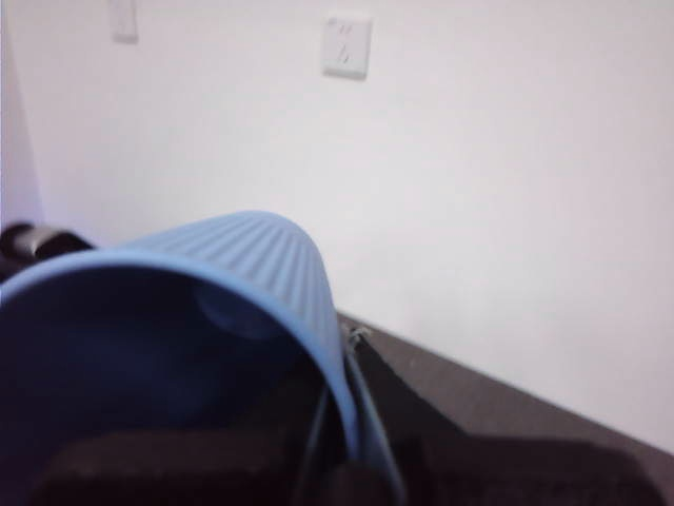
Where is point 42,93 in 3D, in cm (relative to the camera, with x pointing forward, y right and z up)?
(120.3, -76.5, 40.0)

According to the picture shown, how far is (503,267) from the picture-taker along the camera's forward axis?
765mm

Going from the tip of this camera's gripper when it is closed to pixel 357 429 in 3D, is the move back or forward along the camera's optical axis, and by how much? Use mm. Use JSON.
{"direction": "back", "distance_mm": 37}

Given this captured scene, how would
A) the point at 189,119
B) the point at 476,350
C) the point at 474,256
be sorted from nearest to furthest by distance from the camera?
the point at 474,256 → the point at 476,350 → the point at 189,119

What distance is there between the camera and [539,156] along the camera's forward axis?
68.2cm

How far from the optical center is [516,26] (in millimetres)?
642

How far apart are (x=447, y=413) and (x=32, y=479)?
71.0 centimetres

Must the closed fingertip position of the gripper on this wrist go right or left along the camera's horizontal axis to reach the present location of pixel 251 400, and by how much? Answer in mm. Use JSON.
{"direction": "left", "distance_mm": 34}

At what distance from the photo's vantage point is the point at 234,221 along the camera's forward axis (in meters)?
0.128

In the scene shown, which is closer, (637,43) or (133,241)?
(133,241)

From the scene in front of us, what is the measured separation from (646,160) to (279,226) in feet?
2.111

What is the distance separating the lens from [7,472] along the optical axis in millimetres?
108

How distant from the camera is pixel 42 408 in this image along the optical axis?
0.389 feet

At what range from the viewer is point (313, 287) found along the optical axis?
0.370ft

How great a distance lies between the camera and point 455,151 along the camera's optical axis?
739 millimetres

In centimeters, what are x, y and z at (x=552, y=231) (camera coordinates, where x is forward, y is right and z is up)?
(70.8, 30.7, 3.0)

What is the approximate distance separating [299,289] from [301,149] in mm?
801

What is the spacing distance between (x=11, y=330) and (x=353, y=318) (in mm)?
870

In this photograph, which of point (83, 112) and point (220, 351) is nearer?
point (220, 351)

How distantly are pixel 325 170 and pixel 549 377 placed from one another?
0.521 m

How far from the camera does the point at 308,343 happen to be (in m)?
0.091

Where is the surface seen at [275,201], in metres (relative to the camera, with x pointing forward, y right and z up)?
(0.956, -0.141, 0.100)

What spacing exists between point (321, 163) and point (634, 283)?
1.748ft

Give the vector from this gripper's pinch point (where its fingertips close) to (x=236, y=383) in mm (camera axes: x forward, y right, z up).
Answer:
(45, -41, -24)

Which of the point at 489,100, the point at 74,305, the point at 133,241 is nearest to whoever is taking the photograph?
the point at 133,241

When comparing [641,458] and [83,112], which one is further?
[83,112]

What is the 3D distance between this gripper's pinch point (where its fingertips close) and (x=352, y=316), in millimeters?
834
